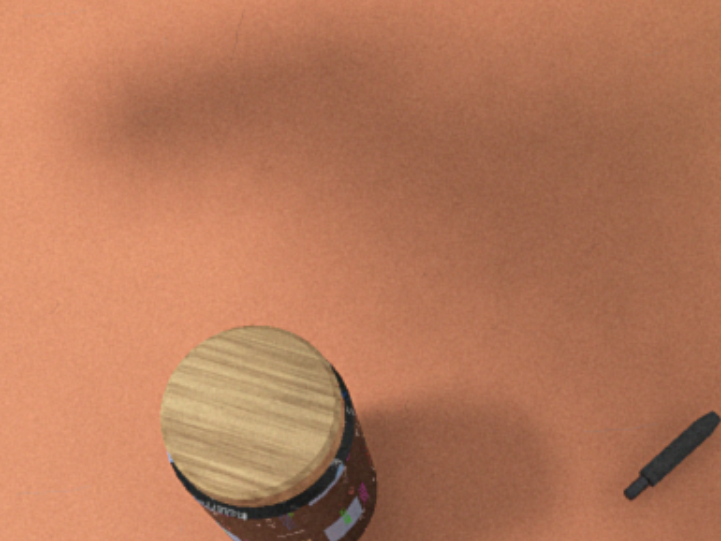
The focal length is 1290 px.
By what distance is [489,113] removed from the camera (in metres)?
0.59

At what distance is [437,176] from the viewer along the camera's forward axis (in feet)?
1.91

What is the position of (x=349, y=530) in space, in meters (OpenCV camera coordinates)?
(-0.004, 0.100, 0.490)

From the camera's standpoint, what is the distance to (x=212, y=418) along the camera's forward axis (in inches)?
16.60

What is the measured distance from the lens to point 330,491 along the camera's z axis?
1.425 feet

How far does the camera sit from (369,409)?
54.0 centimetres

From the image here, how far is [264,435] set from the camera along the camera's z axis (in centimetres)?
41.7

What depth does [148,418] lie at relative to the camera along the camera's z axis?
1.799 feet

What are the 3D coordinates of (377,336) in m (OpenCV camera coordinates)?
(0.007, 0.028, 0.553)

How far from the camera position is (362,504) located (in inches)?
19.15

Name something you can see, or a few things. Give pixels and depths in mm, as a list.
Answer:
- jar (270, 446): 416 mm
- plug (673, 453): 511 mm
